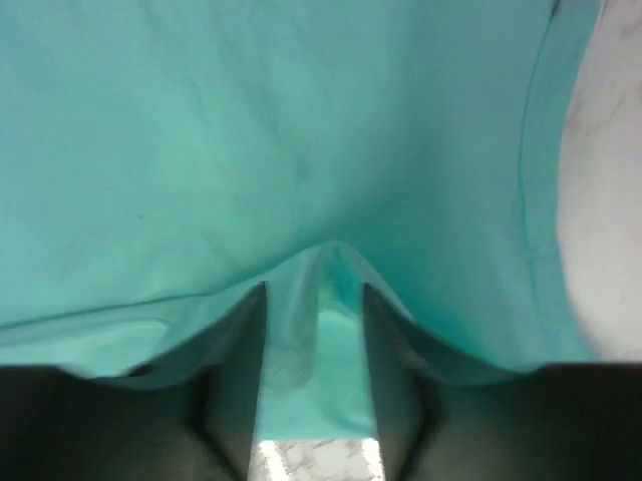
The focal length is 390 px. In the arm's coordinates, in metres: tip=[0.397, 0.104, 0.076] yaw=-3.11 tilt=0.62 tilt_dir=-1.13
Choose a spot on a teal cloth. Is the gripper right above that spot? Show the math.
Teal cloth: pixel (202, 149)
Going straight down, the gripper lands at: (346, 248)
Error right in the picture ≈ -0.080 m
Error up in the picture ≈ 0.050 m
Picture right, in the arm's axes = (cos(yaw), sin(yaw)) = (cos(-3.11), sin(-3.11)) = (-1.000, -0.032)
Picture up, in the arm's axes = (-sin(yaw), cos(yaw)) = (0.032, -1.000)
Move = error right × picture right + error up × picture up = -0.080 × (-1.000, -0.032) + 0.050 × (0.032, -1.000) = (0.082, -0.047) m
New position = tip + move = (0.397, 0.104) + (0.082, -0.047) = (0.479, 0.057) m
Length of the move = √(0.082² + (-0.047)²) = 0.095 m
Lined up (within 0.02 m)? 0.095 ≥ 0.02, so no
